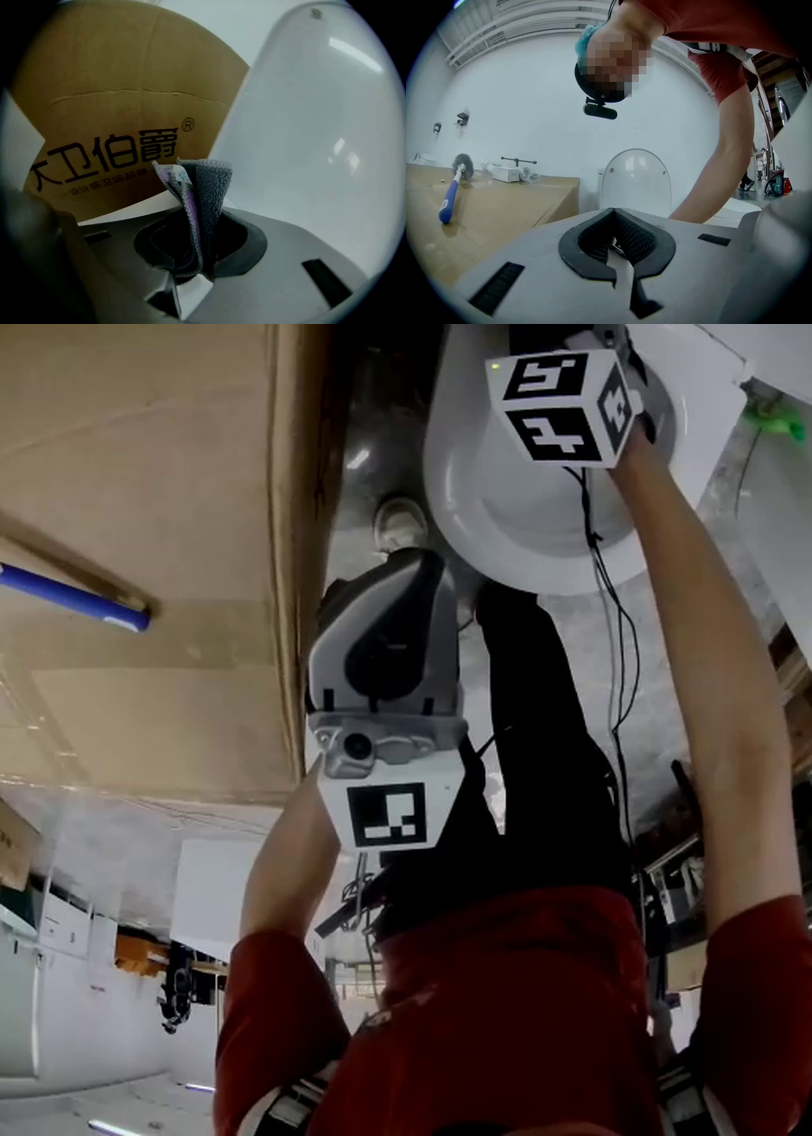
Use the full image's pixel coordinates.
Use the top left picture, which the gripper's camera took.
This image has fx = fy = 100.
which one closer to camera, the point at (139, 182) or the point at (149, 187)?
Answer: The point at (139, 182)
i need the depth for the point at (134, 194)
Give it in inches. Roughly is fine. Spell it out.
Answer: Nine inches
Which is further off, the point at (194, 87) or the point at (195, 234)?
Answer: The point at (194, 87)
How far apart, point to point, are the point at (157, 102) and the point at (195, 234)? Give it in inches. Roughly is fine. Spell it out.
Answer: Seven inches
